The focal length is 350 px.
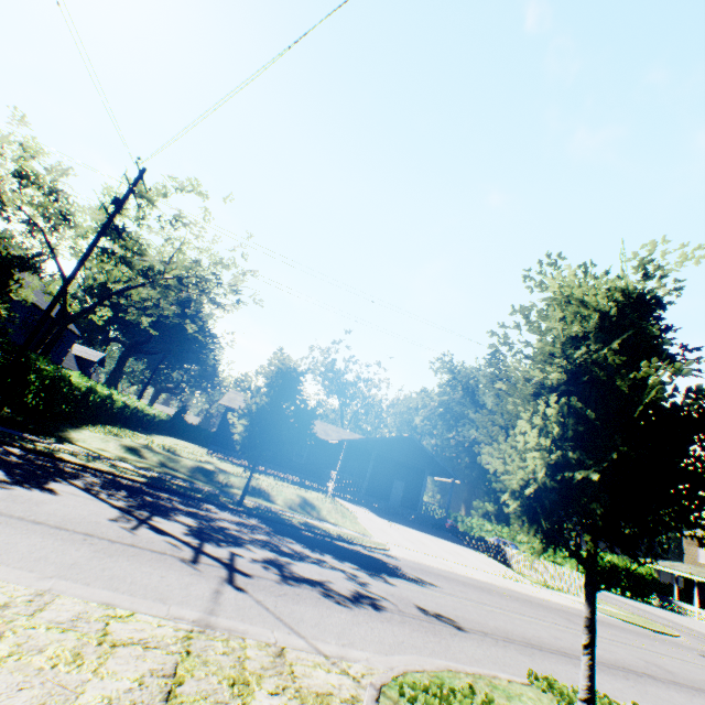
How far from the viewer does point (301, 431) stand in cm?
1453

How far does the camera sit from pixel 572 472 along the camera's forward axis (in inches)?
191

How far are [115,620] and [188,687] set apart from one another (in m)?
1.27

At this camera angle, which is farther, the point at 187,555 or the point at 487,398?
the point at 487,398

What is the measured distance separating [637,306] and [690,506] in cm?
317

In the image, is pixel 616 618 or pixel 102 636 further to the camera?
pixel 616 618

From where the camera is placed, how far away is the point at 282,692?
3393 mm

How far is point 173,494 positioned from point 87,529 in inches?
255

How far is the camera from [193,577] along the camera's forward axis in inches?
216

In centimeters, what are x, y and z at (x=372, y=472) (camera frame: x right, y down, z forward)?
(193, 1134, 3344)

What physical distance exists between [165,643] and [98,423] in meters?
23.3

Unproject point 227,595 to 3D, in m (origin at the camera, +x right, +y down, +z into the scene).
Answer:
(-1.86, 3.62, 5.25)

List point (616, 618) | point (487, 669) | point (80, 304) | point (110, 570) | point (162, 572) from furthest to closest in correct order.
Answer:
1. point (80, 304)
2. point (616, 618)
3. point (487, 669)
4. point (162, 572)
5. point (110, 570)

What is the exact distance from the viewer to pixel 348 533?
1535cm

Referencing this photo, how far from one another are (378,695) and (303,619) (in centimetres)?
185

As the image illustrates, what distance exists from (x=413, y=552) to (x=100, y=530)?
547 inches

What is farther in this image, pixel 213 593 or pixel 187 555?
pixel 187 555

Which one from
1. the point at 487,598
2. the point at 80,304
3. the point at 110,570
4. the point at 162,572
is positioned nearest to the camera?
the point at 110,570

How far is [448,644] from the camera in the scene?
20.5 feet

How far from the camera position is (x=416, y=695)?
397 centimetres

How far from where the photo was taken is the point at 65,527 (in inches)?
232

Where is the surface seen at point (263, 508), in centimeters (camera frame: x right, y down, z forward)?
(-370, 650, 1471)

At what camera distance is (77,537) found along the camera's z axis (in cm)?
562
